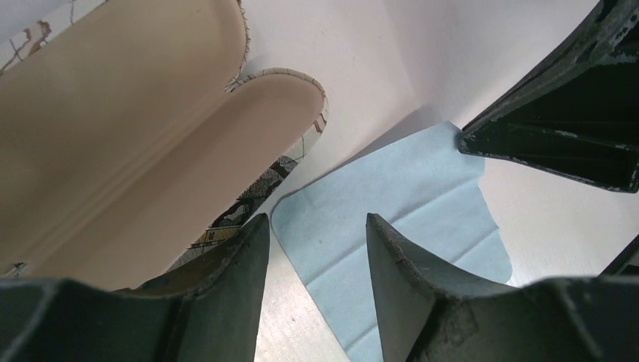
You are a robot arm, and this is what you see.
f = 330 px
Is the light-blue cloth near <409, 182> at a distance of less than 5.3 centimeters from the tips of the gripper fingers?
no
